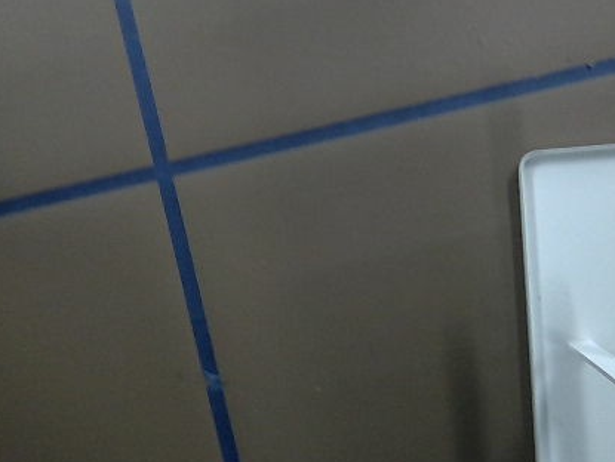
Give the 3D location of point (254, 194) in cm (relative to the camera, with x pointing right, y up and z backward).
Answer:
(-3.2, 2.2, -41.4)

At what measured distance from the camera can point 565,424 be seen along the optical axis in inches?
16.41

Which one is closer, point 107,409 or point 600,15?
point 600,15

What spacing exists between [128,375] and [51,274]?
0.08 metres

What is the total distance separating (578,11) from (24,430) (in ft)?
1.37

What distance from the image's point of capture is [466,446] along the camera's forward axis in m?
0.42

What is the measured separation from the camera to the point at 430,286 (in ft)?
1.36

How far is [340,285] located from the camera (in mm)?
416

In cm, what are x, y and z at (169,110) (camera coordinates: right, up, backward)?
(-8.1, 7.1, -41.1)

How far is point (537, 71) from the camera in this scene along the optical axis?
1.324 feet

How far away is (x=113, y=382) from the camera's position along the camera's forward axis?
1.392 feet

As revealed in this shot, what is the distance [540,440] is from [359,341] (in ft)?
0.42

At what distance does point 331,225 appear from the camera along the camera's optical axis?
41.4cm

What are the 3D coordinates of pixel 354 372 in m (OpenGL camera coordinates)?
(0.029, -0.086, -0.420)

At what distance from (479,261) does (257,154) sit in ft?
0.49

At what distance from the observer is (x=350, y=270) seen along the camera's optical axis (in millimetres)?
415

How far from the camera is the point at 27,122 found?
41.4 centimetres

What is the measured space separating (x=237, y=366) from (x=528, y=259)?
0.19 meters

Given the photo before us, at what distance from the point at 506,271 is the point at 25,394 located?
0.981ft
